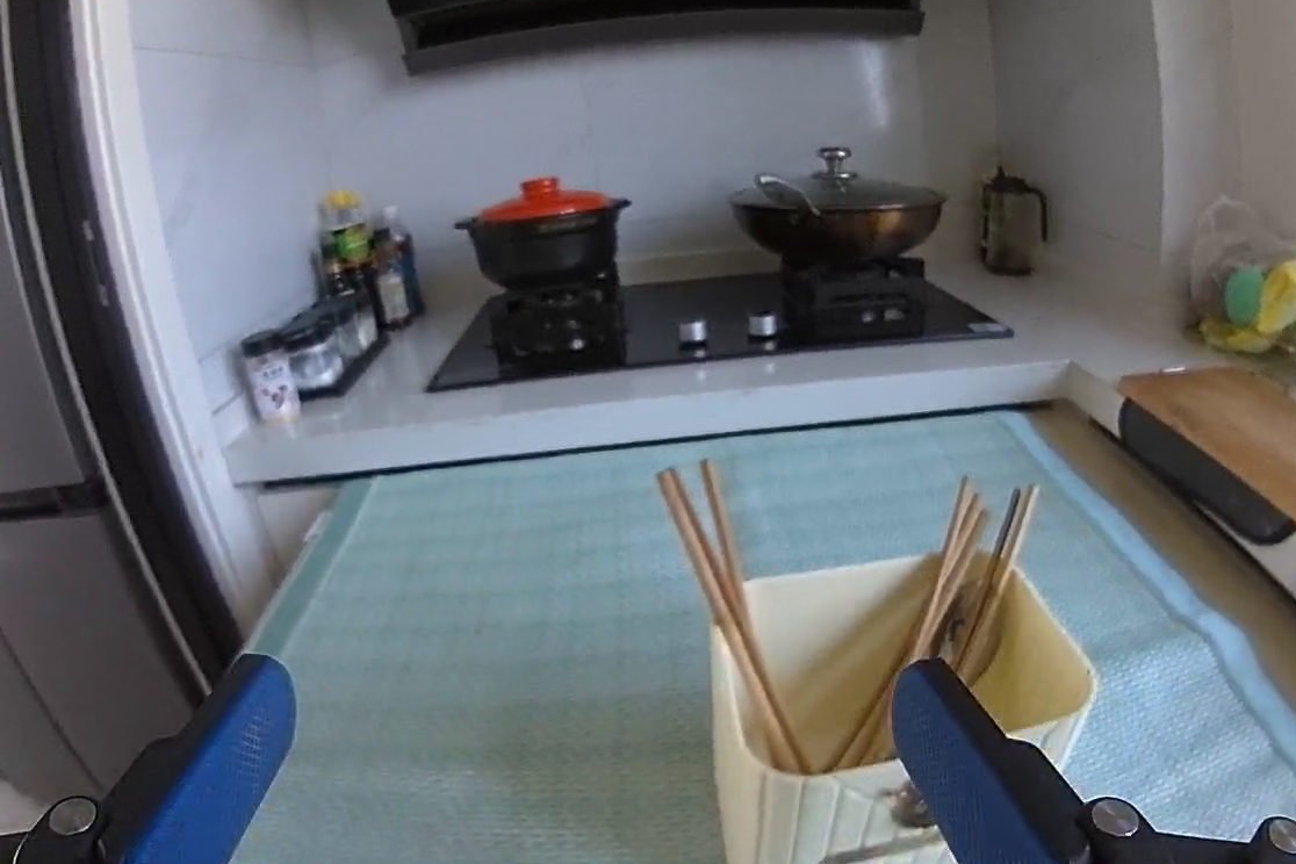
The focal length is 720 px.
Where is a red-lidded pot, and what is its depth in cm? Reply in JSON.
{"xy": [552, 236], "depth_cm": 92.3}
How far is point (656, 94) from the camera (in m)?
1.137
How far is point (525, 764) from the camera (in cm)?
41.0
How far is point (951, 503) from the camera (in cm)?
60.2
